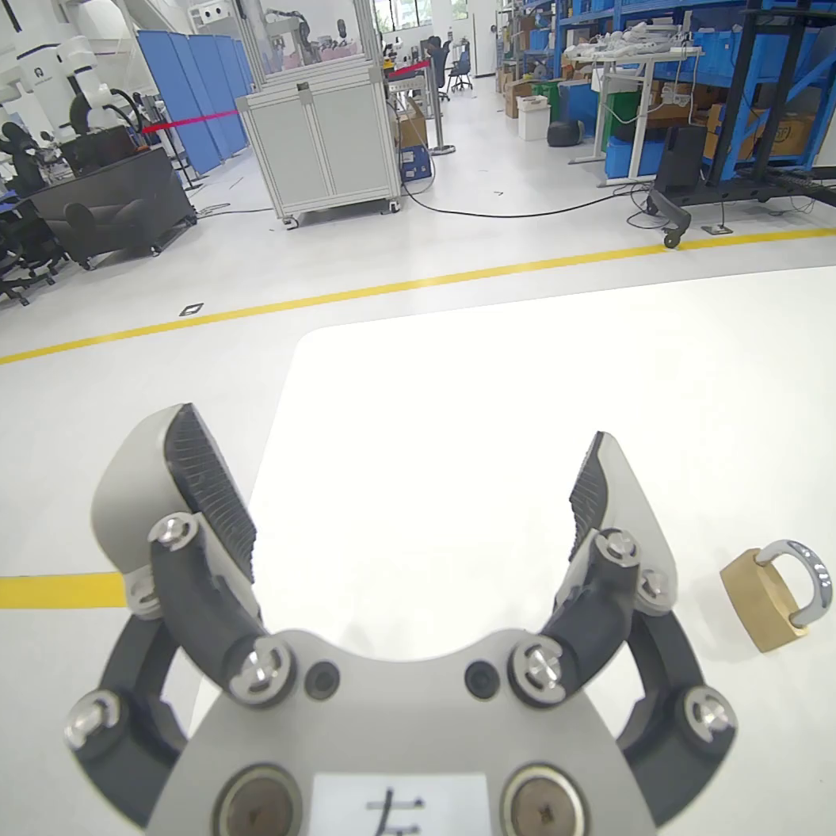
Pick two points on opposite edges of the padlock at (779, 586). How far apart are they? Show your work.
Physical size: about 4.4 cm
Edge pixels: (761, 549), (804, 635)
Size in pixels = sqrt((804 - 761)^2 + (635 - 549)^2) = 96 px
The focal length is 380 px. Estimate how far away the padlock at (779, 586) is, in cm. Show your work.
Depth = focal length * physical size / size in pixels = 380 * 4.4 / 96 = 17.4 cm
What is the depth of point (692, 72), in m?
2.02
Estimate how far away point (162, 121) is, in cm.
386.6
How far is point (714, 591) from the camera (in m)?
0.21
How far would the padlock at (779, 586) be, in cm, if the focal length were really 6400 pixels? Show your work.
Depth = focal length * physical size / size in pixels = 6400 * 4.4 / 96 = 293.3 cm
